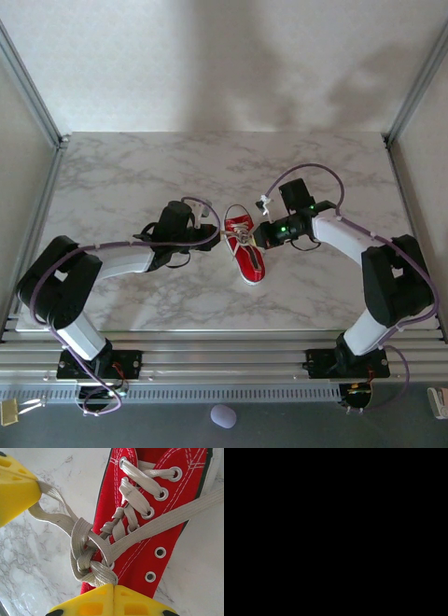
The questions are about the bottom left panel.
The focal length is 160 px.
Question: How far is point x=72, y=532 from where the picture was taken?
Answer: Roughly 10.0 cm from the viewpoint.

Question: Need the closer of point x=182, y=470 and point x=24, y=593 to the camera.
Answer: Point x=182, y=470, it seems.

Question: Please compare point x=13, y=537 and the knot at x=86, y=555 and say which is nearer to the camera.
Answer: Looks like the knot at x=86, y=555.

